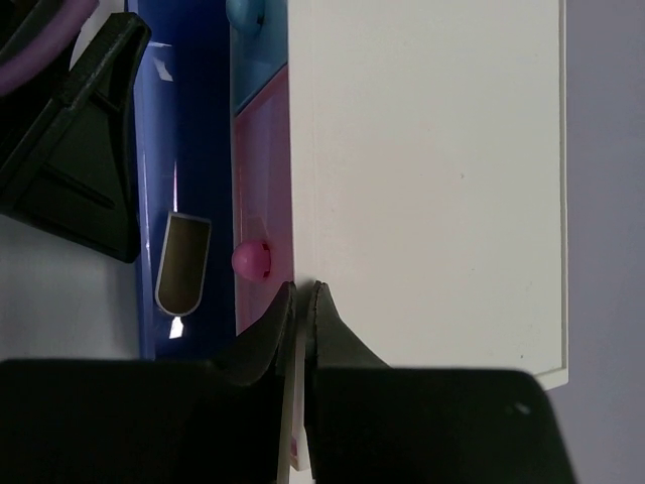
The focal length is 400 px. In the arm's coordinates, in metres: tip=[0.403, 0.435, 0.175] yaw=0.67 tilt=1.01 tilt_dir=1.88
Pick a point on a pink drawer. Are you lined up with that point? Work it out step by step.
Pink drawer: at (262, 171)
Where the gripper would land, going straight down: (211, 275)
Error right in the image ≈ -0.009 m (measured parallel to the ground, though from here the point appears right of the landing spot)
Error up in the image ≈ 0.049 m
Image right, in the arm's axes = (cos(yaw), sin(yaw)) = (cos(0.67), sin(0.67)) = (0.784, 0.621)
Image up, in the arm's axes = (-sin(yaw), cos(yaw)) = (-0.621, 0.784)
Move = error right × image right + error up × image up = -0.009 × (0.784, 0.621) + 0.049 × (-0.621, 0.784) = (-0.037, 0.033) m
New position = tip + move = (0.403, 0.435) + (-0.037, 0.033) = (0.366, 0.468) m
Length of the move = √((-0.037)² + 0.033²) = 0.050 m
Lined up (within 0.02 m)? 0.050 ≥ 0.02, so no
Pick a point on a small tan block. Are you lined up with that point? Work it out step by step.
Small tan block: at (184, 264)
Where the gripper would land, going straight down: (211, 275)
Error right in the image ≈ -0.018 m
Error up in the image ≈ 0.008 m
Image right, in the arm's axes = (cos(yaw), sin(yaw)) = (cos(0.67), sin(0.67)) = (0.784, 0.621)
Image up, in the arm's axes = (-sin(yaw), cos(yaw)) = (-0.621, 0.784)
Move = error right × image right + error up × image up = -0.018 × (0.784, 0.621) + 0.008 × (-0.621, 0.784) = (-0.019, -0.005) m
New position = tip + move = (0.403, 0.435) + (-0.019, -0.005) = (0.384, 0.430) m
Length of the move = √((-0.019)² + (-0.005)²) = 0.01965 m
Lined up (within 0.02 m)? 0.01965 < 0.02, so yes
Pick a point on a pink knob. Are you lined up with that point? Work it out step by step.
Pink knob: at (252, 259)
Where the gripper would land, going straight down: (211, 275)
Error right in the image ≈ -0.012 m (measured parallel to the ground, though from here the point appears right of the landing spot)
Error up in the image ≈ 0.012 m
Image right, in the arm's axes = (cos(yaw), sin(yaw)) = (cos(0.67), sin(0.67)) = (0.784, 0.621)
Image up, in the arm's axes = (-sin(yaw), cos(yaw)) = (-0.621, 0.784)
Move = error right × image right + error up × image up = -0.012 × (0.784, 0.621) + 0.012 × (-0.621, 0.784) = (-0.017, 0.002) m
New position = tip + move = (0.403, 0.435) + (-0.017, 0.002) = (0.386, 0.437) m
Length of the move = √((-0.017)² + 0.002²) = 0.017 m
Lined up (within 0.02 m)? 0.017 < 0.02, so yes
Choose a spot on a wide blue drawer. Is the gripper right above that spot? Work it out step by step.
Wide blue drawer: at (191, 121)
Where the gripper would land, going straight down: (211, 275)
Error right in the image ≈ -0.016 m
Error up in the image ≈ 0.106 m
Image right, in the arm's axes = (cos(yaw), sin(yaw)) = (cos(0.67), sin(0.67)) = (0.784, 0.621)
Image up, in the arm's axes = (-sin(yaw), cos(yaw)) = (-0.621, 0.784)
Move = error right × image right + error up × image up = -0.016 × (0.784, 0.621) + 0.106 × (-0.621, 0.784) = (-0.078, 0.073) m
New position = tip + move = (0.403, 0.435) + (-0.078, 0.073) = (0.325, 0.508) m
Length of the move = √((-0.078)² + 0.073²) = 0.107 m
Lined up (within 0.02 m)? 0.107 ≥ 0.02, so no
